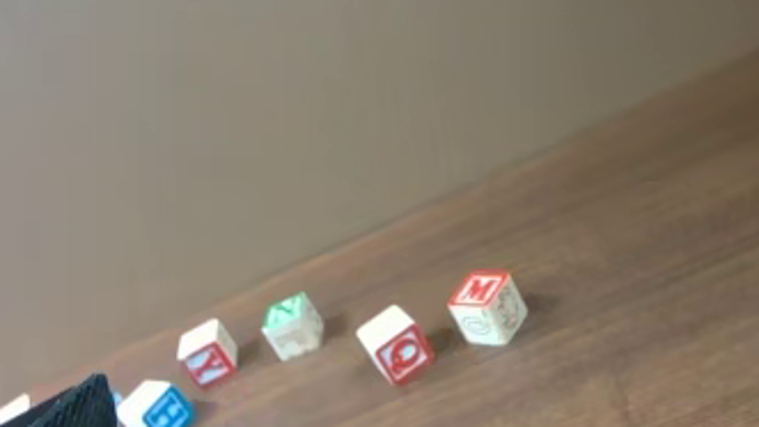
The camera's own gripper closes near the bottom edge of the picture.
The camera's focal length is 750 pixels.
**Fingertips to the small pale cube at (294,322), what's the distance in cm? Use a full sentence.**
From the end effector fingertips to the small pale cube at (294,322) it is 43 cm.

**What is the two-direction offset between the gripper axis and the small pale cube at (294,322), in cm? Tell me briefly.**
Shift 12 cm to the left and 24 cm down.

